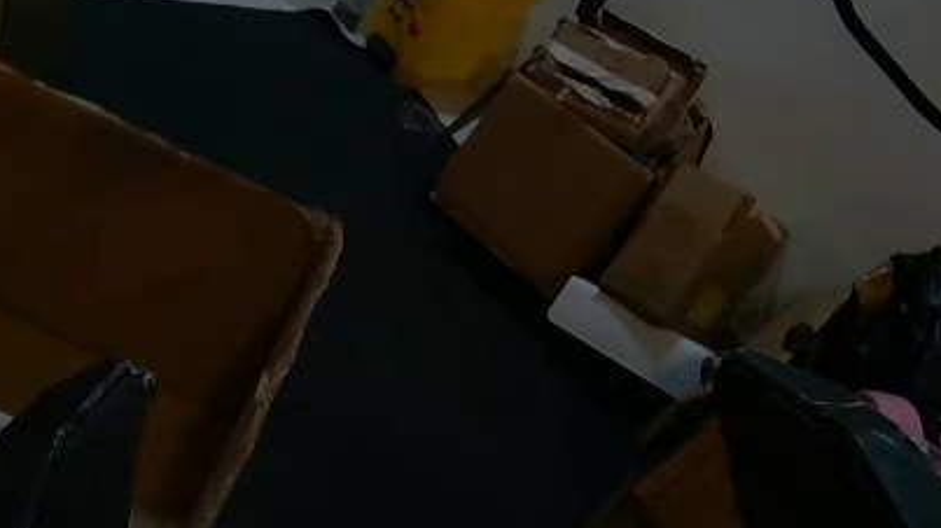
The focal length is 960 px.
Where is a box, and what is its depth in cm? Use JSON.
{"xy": [703, 244], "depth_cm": 122.4}
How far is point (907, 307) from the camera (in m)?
1.084
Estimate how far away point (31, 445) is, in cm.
8.5
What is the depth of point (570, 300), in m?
1.289
